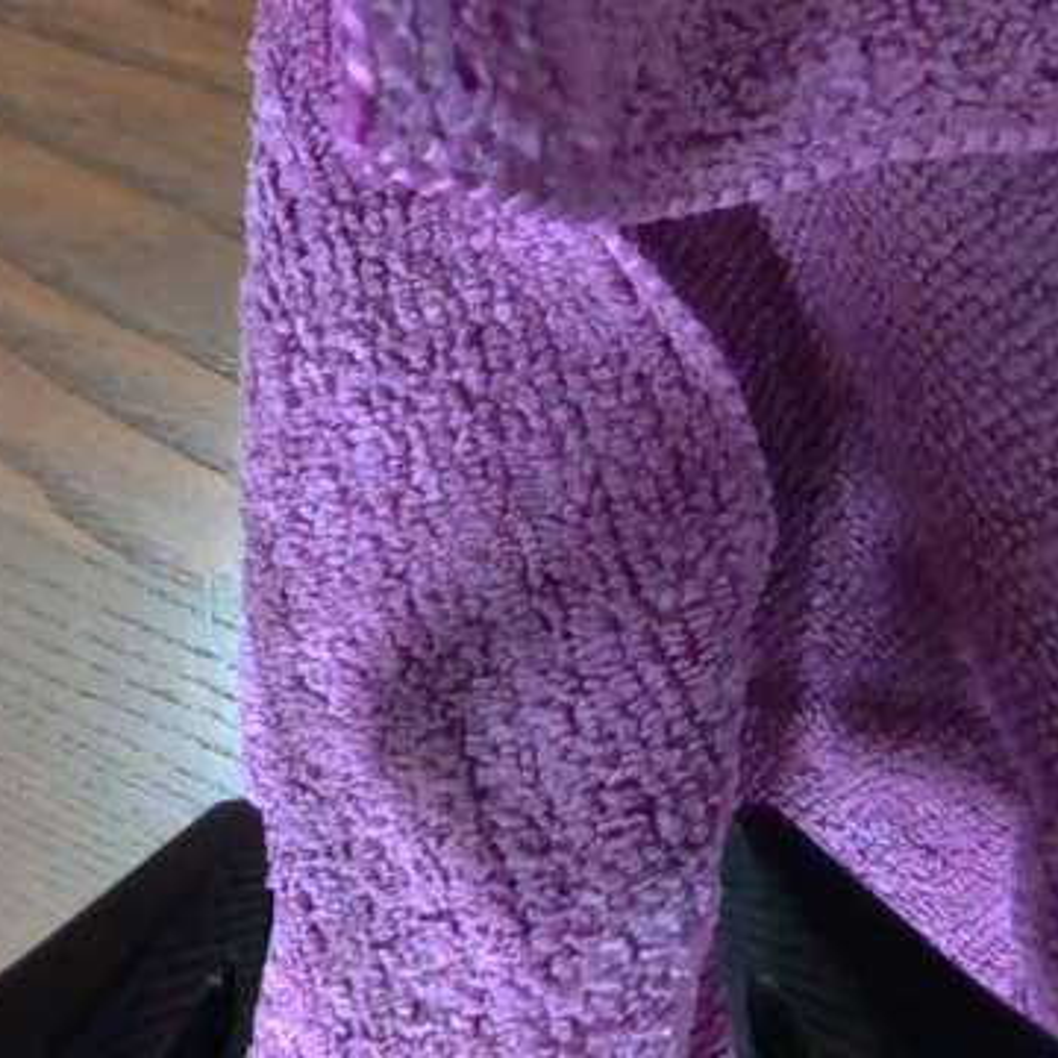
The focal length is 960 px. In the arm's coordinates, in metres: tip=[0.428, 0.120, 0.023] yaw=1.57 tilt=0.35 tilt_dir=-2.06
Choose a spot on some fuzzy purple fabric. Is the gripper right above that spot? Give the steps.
Fuzzy purple fabric: pixel (839, 368)
Going straight down, the gripper lands at: (522, 808)
Error right in the picture ≈ 0.029 m
Error up in the picture ≈ 0.049 m
Picture right, in the arm's axes = (cos(yaw), sin(yaw)) = (cos(1.57), sin(1.57)) = (0.001, 1.000)
Picture up, in the arm's axes = (-sin(yaw), cos(yaw)) = (-1.000, 0.001)
Move = error right × picture right + error up × picture up = 0.029 × (0.001, 1.000) + 0.049 × (-1.000, 0.001) = (-0.049, 0.029) m
Target = tip + move = (0.428, 0.120) + (-0.049, 0.029) = (0.379, 0.149) m
Distance to move = √((-0.049)² + 0.029²) = 0.057 m
Lined up (within 0.02 m)? 0.057 ≥ 0.02, so no
